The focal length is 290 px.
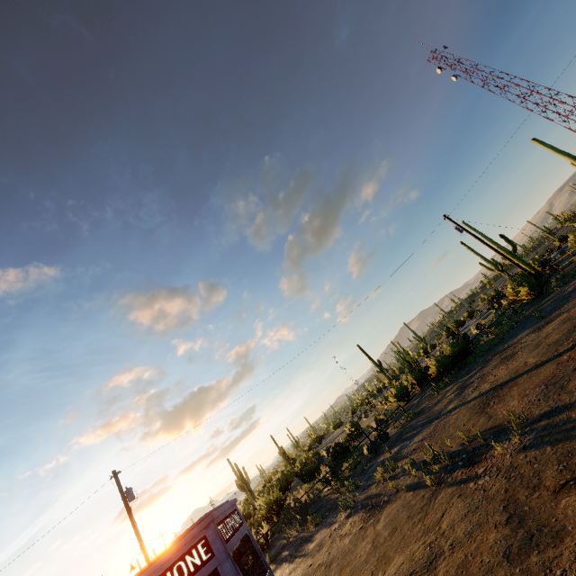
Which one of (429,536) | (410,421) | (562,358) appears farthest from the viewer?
(410,421)

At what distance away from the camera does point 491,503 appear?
497 cm

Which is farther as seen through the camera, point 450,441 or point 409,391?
point 409,391

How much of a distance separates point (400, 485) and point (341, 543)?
252 centimetres

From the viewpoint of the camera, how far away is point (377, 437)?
16609 mm

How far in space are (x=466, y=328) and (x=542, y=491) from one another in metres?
45.3

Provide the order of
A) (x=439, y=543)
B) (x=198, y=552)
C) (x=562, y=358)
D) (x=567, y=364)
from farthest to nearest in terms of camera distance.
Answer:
(x=562, y=358), (x=567, y=364), (x=439, y=543), (x=198, y=552)

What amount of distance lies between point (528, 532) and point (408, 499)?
14.5 ft

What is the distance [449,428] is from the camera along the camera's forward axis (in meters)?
10.1

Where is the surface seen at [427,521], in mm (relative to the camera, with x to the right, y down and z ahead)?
(2937, 4900, 6043)

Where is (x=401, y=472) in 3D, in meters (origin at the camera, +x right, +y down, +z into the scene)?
(3.95, 6.39, 9.99)

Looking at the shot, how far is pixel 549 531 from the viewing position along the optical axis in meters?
3.70

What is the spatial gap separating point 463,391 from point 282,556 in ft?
34.4

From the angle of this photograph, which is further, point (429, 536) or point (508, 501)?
point (429, 536)

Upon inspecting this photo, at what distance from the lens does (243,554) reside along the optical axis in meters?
2.45

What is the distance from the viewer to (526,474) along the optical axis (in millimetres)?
4941

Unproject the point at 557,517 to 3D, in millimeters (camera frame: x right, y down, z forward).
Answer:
(3557, 3023, 3801)

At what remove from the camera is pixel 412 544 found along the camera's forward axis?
5.73 m

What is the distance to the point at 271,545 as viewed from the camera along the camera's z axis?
15.1 meters

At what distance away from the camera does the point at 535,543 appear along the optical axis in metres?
3.69

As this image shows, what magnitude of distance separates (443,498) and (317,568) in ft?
15.2

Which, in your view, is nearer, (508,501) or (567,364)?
(508,501)

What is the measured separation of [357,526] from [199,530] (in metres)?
8.78
